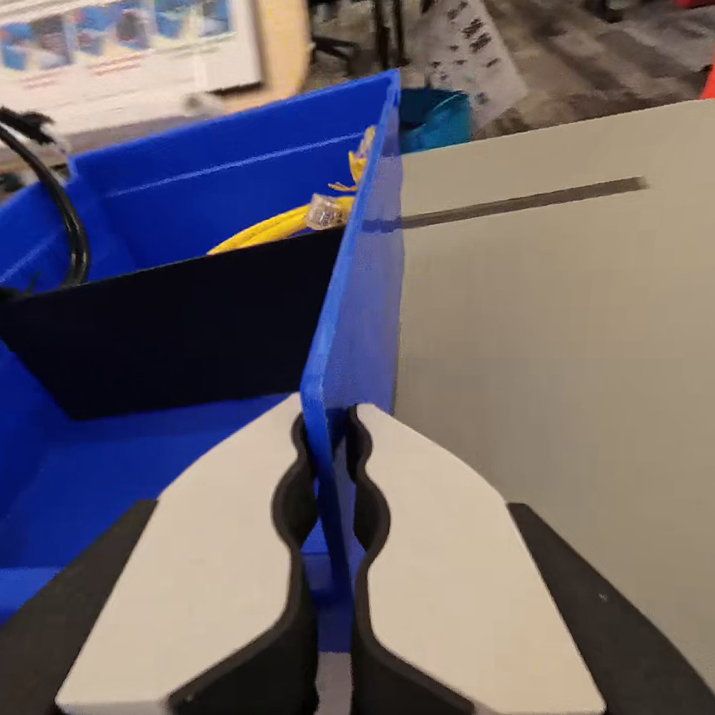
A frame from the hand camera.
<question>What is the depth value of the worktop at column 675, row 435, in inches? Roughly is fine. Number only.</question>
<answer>11</answer>
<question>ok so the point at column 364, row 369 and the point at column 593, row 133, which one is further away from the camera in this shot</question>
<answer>point at column 593, row 133</answer>
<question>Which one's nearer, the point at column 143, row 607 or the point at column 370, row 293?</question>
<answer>point at column 143, row 607</answer>
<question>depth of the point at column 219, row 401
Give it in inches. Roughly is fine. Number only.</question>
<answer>11</answer>
